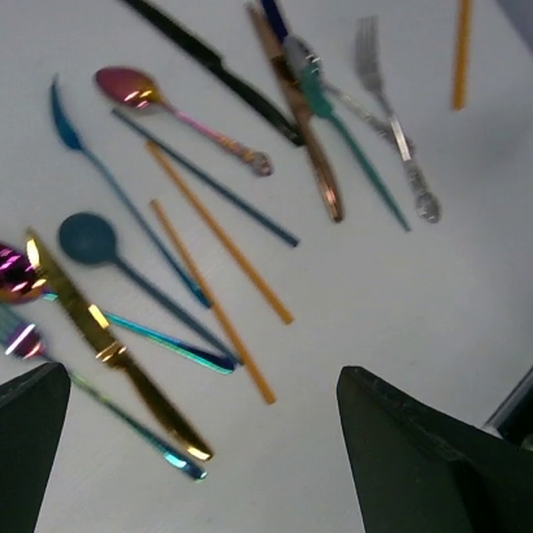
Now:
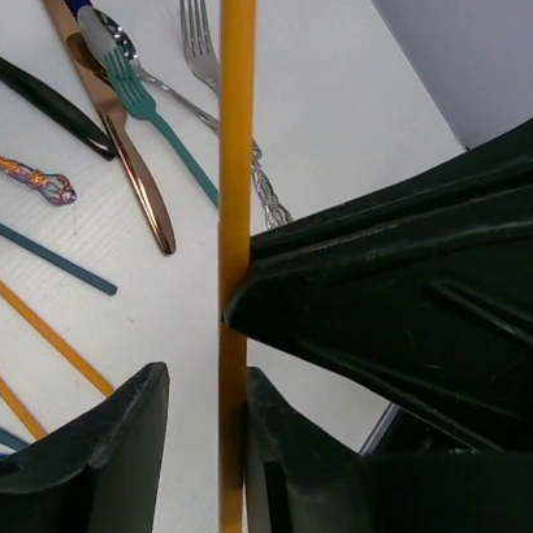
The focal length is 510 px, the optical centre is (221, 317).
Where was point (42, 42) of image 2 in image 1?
[256, 61]
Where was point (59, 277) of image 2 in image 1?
[257, 228]
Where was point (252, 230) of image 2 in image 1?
[404, 209]
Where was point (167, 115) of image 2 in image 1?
[342, 115]
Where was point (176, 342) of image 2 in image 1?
[338, 289]
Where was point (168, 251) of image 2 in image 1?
[337, 219]
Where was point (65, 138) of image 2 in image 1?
[268, 129]
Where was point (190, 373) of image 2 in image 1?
[349, 316]
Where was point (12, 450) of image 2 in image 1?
[217, 348]
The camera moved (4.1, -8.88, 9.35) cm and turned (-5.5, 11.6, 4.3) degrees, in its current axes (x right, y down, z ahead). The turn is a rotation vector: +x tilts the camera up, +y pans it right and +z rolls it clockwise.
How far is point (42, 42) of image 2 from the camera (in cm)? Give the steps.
In image 1: (256, 61)
Lens distortion: small
With the camera's turn undone = (256, 61) rotated by (5.5, -11.6, -4.3) degrees = (129, -5)
Shift in x = 129 - 42 = 87 px
Pixels from centre = 129 - 221 = -92 px
Depth = (focal length · move right - pixels from centre · move ahead) / shift = (510 · 4.1 - (-92) · 9.35) / 87 = (2091 - (-860.2)) / 87 = 2951.2 / 87 = 33.9 cm
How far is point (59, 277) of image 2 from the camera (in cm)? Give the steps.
In image 1: (257, 228)
Lens distortion: small
With the camera's turn undone = (257, 228) rotated by (5.5, -11.6, -4.3) degrees = (144, 177)
Shift in y = 177 - 277 = -100 px
Pixels from centre = 177 - 317 = -140 px
Depth = (focal length · move down - pixels from centre · move ahead) / shift = (510 · (-8.88) - (-140) · 9.35) / (-100) = (-4528.8 - (-1309)) / (-100) = -3219.8 / (-100) = 32.2 cm
